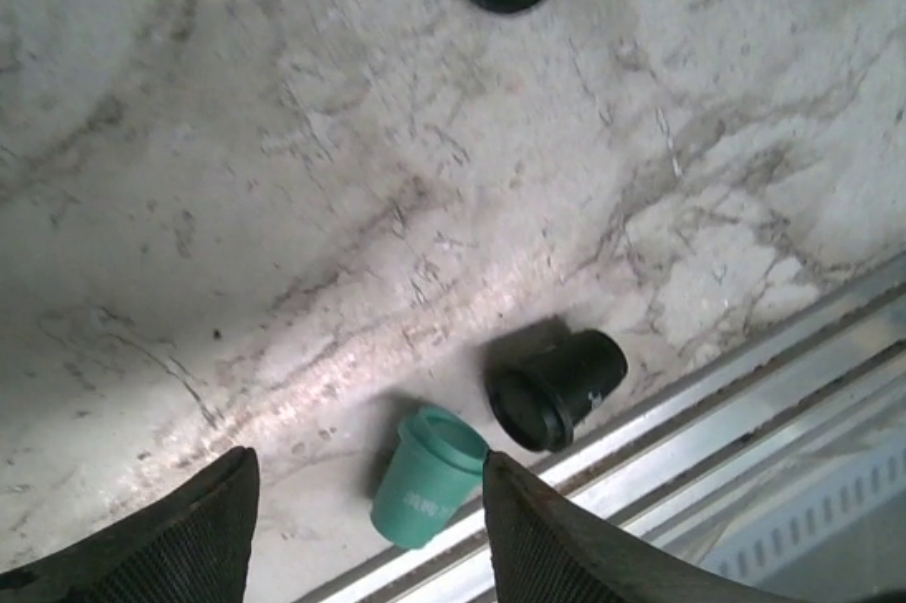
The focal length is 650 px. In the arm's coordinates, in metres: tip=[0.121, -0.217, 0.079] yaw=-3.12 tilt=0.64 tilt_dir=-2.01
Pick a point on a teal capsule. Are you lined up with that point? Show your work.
Teal capsule: at (429, 474)
Going straight down, the gripper lands at: (285, 371)
Offset right in the image: about 0.040 m
Offset up in the image: about -0.031 m
Image right, in the arm's axes = (cos(yaw), sin(yaw)) = (cos(-3.12), sin(-3.12)) = (-1.000, -0.022)
Image up, in the arm's axes = (-sin(yaw), cos(yaw)) = (0.022, -1.000)
Move = offset right * image right + offset up * image up = 0.040 * (-1.000, -0.022) + (-0.031) * (0.022, -1.000) = (-0.041, 0.030) m
New position = tip + move = (0.121, -0.217) + (-0.041, 0.030) = (0.080, -0.187) m
Distance to move = sqrt((-0.041)^2 + 0.030^2) = 0.051 m
Lined up (within 0.02 m)? 0.051 >= 0.02, so no
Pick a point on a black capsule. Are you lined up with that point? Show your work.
Black capsule: at (559, 387)
Going straight down, the gripper lands at: (285, 371)
Offset right in the image: about 0.087 m
Offset up in the image: about -0.005 m
Image right, in the arm's axes = (cos(yaw), sin(yaw)) = (cos(-3.12), sin(-3.12)) = (-1.000, -0.022)
Image up, in the arm's axes = (-sin(yaw), cos(yaw)) = (0.022, -1.000)
Move = offset right * image right + offset up * image up = 0.087 * (-1.000, -0.022) + (-0.005) * (0.022, -1.000) = (-0.087, 0.003) m
New position = tip + move = (0.121, -0.217) + (-0.087, 0.003) = (0.034, -0.214) m
Distance to move = sqrt((-0.087)^2 + 0.003^2) = 0.087 m
Lined up (within 0.02 m)? 0.087 >= 0.02, so no
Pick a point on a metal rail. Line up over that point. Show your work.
Metal rail: at (642, 481)
Going straight down, the gripper lands at: (285, 371)
Offset right in the image: about 0.157 m
Offset up in the image: about -0.065 m
Image right, in the arm's axes = (cos(yaw), sin(yaw)) = (cos(-3.12), sin(-3.12)) = (-1.000, -0.022)
Image up, in the arm's axes = (-sin(yaw), cos(yaw)) = (0.022, -1.000)
Move = offset right * image right + offset up * image up = 0.157 * (-1.000, -0.022) + (-0.065) * (0.022, -1.000) = (-0.158, 0.062) m
New position = tip + move = (0.121, -0.217) + (-0.158, 0.062) = (-0.037, -0.155) m
Distance to move = sqrt((-0.158)^2 + 0.062^2) = 0.170 m
Lined up already (within 0.02 m)? 0.170 >= 0.02, so no
